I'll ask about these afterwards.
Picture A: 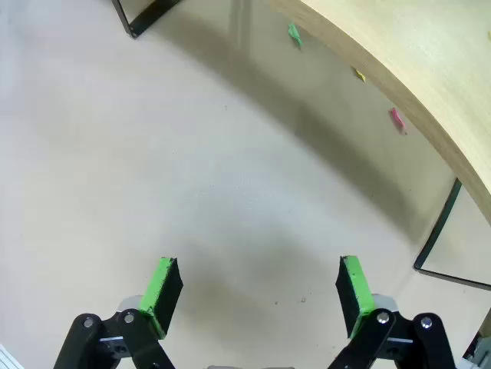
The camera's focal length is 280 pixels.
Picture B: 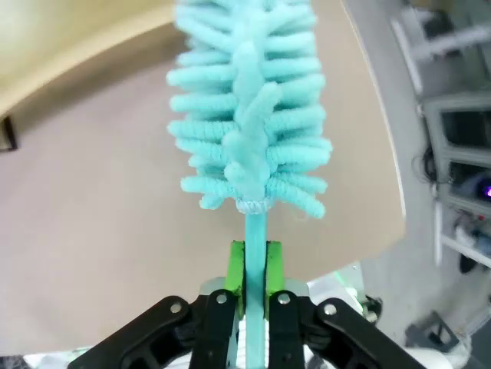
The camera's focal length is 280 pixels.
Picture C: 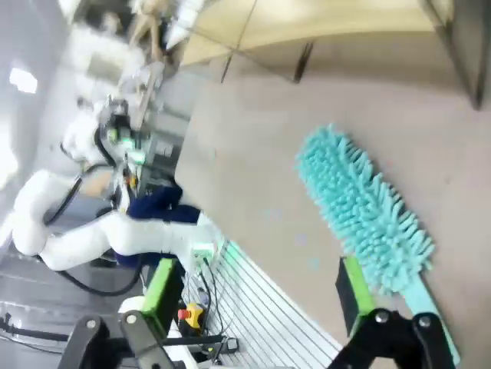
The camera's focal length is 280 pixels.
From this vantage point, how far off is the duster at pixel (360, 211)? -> 0.370 m
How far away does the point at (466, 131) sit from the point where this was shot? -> 0.273 m
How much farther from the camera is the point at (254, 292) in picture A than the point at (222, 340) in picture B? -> 0.162 m
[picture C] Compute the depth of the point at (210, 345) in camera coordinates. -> 0.876 m
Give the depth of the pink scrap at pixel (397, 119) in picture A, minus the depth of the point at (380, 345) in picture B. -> 0.194 m
